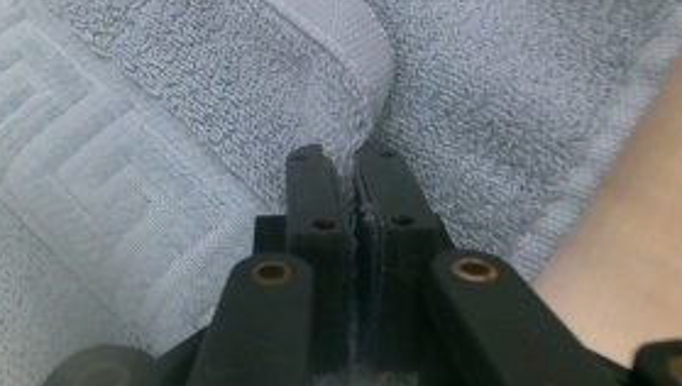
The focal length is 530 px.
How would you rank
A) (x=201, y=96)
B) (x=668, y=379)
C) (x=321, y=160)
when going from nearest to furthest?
(x=668, y=379) < (x=321, y=160) < (x=201, y=96)

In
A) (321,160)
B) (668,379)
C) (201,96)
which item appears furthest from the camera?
(201,96)

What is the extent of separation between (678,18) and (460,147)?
0.048 m

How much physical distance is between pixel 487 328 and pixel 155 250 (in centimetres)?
7.0

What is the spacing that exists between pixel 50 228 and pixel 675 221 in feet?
0.467

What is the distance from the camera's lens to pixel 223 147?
0.386 feet

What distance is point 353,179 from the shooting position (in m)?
0.098

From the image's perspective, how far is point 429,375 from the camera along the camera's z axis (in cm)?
7.6

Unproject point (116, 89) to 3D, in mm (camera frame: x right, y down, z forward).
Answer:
(-59, -27, 134)

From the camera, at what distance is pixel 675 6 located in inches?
4.21

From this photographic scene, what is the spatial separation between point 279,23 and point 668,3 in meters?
0.080

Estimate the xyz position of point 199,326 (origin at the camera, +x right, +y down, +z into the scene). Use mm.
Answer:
(-27, 25, 99)

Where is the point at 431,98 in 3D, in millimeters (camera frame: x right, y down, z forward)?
(19, -20, 115)

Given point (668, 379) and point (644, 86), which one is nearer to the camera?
point (668, 379)

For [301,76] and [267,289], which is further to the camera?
[301,76]

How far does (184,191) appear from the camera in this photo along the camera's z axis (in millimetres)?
113

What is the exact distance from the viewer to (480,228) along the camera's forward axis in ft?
0.334

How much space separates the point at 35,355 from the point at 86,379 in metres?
0.063

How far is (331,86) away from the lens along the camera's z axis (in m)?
0.111

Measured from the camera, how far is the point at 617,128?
105mm

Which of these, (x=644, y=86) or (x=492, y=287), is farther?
(x=644, y=86)

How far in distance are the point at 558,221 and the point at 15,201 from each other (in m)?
0.118

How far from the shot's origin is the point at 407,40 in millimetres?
124
